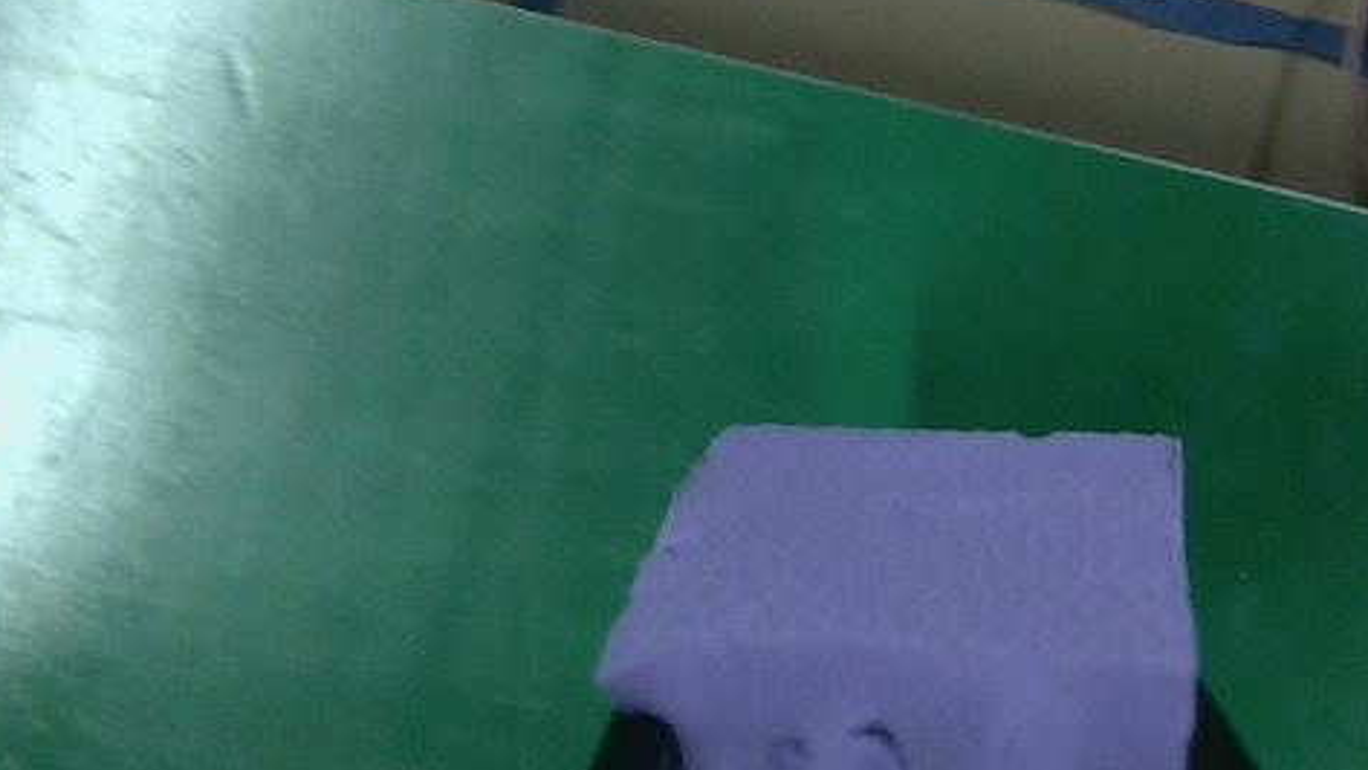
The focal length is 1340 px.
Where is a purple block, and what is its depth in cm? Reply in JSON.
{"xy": [906, 641], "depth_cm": 13.3}
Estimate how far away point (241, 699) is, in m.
0.23
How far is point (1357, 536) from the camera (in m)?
0.23
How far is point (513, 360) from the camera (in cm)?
22.7
